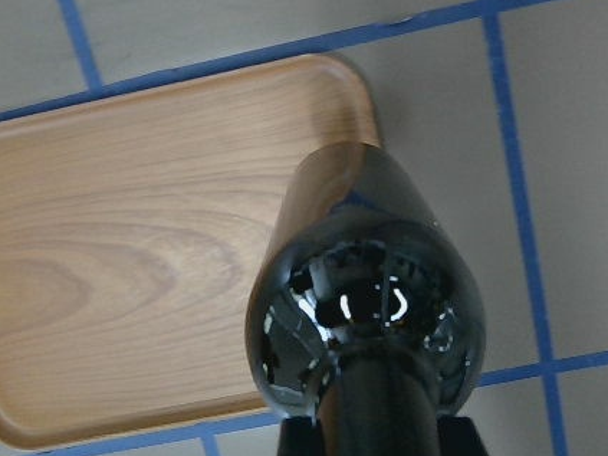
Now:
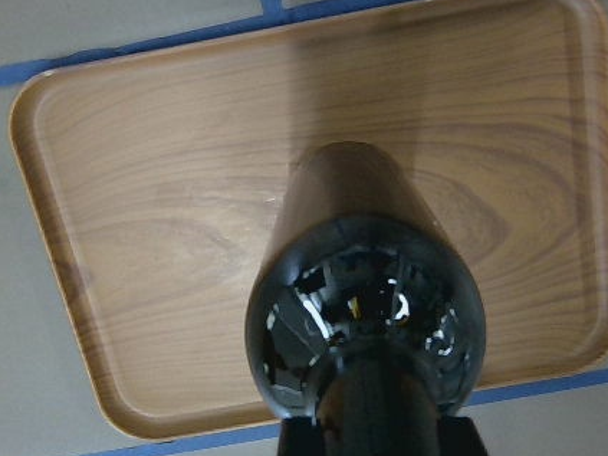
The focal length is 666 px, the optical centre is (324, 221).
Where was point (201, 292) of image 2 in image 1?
[59, 321]
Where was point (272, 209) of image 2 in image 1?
[112, 248]
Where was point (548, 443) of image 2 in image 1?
hidden
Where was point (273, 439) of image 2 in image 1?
[133, 448]
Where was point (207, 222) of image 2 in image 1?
[58, 261]
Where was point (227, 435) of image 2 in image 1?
[94, 445]
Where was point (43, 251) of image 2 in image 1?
out of view
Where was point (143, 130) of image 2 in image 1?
out of view
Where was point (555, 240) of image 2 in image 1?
hidden
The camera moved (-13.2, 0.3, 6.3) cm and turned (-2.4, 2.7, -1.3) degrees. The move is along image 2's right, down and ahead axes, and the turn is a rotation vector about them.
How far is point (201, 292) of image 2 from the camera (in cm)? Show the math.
Match in image 1: (59, 321)
Lens distortion: small
Without the rotation = (59, 321) rotated by (2.4, -2.7, 1.3) degrees = (22, 288)
Parallax in x = 22 - 201 = -179 px
Pixels from centre = 22 - 324 = -302 px
Depth = (focal length · move right - pixels from centre · move ahead) / parallax = (666 · (-13.2) - (-302) · 6.3) / (-179) = (-8791.2 - (-1902.6)) / (-179) = -6888.6 / (-179) = 38.5 cm
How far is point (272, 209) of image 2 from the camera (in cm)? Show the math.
Match in image 1: (112, 248)
Lens distortion: small
Without the rotation = (112, 248) rotated by (2.4, -2.7, 1.3) degrees = (77, 215)
Parallax in x = 77 - 272 = -195 px
Pixels from centre = 77 - 324 = -247 px
Depth = (focal length · move right - pixels from centre · move ahead) / parallax = (666 · (-13.2) - (-247) · 6.3) / (-195) = (-8791.2 - (-1556.1)) / (-195) = -7235.1 / (-195) = 37.1 cm
